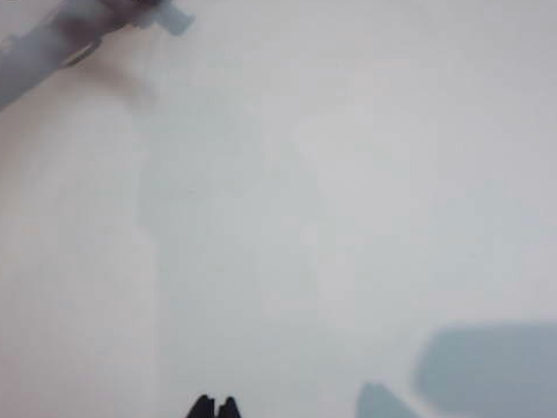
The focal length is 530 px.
Input: From where this photo was taken, how far away is the spot at (313,220) in mm? Digits only.
Output: 247
Input: Camera distance of the spot at (112,119) in mm? Digits only.
Output: 358
Input: How far is the spot at (219,35) beyond the spot at (345,176) as seen from the camera in mm? Digits only.
Output: 103
